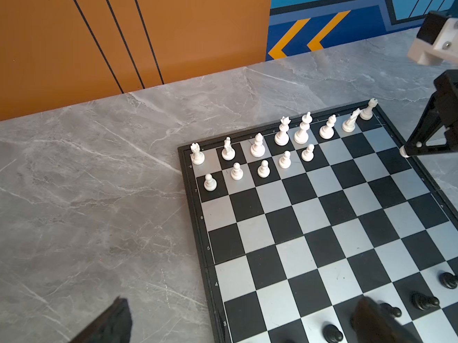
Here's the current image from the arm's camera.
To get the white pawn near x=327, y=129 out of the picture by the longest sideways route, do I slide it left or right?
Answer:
left
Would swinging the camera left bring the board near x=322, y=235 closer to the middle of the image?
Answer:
no
